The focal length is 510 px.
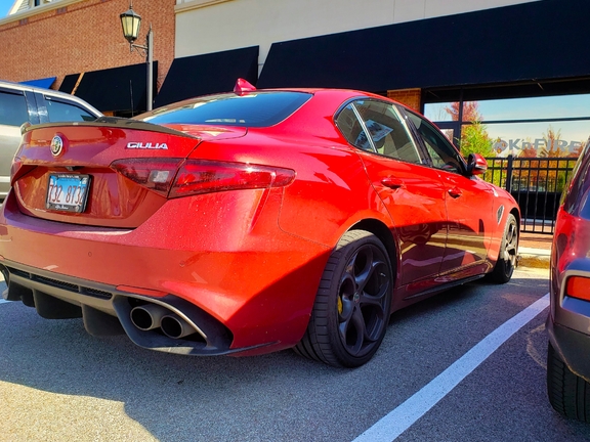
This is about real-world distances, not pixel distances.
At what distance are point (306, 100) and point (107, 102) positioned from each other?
53.0 ft

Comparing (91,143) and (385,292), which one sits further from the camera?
(385,292)

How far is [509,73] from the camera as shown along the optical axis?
9437mm

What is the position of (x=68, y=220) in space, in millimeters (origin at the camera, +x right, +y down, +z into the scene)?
(-1073, -2, 2393)

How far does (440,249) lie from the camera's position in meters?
3.46

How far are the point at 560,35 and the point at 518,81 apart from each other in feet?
3.56

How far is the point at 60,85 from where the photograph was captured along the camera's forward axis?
2070 cm

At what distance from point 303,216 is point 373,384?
37.0 inches

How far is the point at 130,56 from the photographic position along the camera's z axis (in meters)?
18.1

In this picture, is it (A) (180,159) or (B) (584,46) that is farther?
(B) (584,46)

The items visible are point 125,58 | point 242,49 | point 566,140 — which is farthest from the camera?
point 125,58

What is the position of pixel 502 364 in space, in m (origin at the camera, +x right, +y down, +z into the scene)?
(1.17, 0.81, 2.85)

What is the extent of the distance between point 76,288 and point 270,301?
900mm

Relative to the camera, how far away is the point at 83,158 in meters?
2.32

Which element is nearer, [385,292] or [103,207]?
[103,207]

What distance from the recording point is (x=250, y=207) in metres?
2.07

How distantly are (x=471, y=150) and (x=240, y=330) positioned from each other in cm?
1007

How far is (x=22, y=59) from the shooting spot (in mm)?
23001

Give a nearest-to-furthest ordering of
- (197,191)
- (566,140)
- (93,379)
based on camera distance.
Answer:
(197,191), (93,379), (566,140)

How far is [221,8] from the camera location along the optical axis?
15.3m

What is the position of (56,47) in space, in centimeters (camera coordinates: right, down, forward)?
(-994, -724, 2111)

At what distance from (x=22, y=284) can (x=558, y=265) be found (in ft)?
8.02

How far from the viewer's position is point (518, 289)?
4851 millimetres
